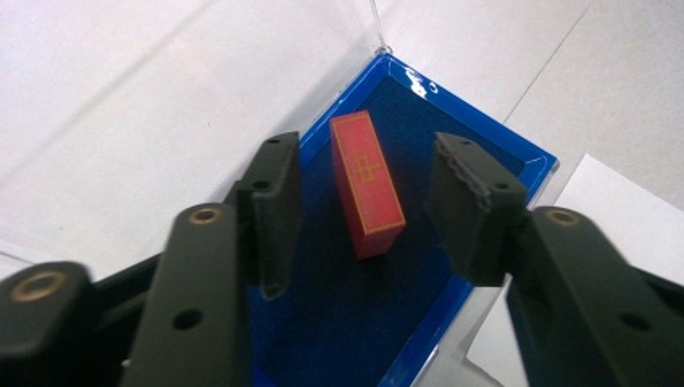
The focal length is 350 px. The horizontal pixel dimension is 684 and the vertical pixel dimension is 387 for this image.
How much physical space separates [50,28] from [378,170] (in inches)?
7.50

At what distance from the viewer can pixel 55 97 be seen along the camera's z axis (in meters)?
0.162

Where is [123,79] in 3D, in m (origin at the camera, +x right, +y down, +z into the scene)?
(-0.104, -0.054, 0.165)

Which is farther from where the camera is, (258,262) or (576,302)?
(258,262)

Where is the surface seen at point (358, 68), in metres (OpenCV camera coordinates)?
(0.008, -0.059, 0.166)

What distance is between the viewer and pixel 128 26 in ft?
0.575

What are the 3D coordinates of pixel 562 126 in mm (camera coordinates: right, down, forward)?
(98, -30, 155)

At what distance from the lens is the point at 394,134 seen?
0.138 m

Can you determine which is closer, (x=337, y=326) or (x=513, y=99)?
(x=337, y=326)

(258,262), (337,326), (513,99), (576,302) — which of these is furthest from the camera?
(513,99)

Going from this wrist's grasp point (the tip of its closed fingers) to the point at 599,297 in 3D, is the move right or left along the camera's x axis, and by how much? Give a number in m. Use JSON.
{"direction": "right", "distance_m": 0.033}

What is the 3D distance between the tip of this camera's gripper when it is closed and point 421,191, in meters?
0.034

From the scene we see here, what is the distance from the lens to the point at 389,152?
0.136 meters

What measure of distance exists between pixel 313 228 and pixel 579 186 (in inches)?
4.41

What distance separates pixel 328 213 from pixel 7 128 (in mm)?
154

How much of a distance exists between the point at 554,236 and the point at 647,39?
175 millimetres

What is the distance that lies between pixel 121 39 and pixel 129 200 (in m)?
0.087

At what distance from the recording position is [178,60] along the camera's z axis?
0.168 m

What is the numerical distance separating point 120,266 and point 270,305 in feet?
0.218

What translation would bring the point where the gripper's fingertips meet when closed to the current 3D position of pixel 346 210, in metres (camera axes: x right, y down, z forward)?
(-0.003, 0.010, 0.014)

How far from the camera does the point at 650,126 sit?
0.154m

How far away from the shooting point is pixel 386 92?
0.144 m

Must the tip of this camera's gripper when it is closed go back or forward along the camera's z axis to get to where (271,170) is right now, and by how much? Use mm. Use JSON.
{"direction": "back", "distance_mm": 28}

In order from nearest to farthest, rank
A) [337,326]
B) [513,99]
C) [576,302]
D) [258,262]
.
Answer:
[576,302] < [258,262] < [337,326] < [513,99]

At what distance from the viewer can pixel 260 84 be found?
163 millimetres

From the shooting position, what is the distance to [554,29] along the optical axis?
0.173 meters

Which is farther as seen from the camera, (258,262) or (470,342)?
(470,342)
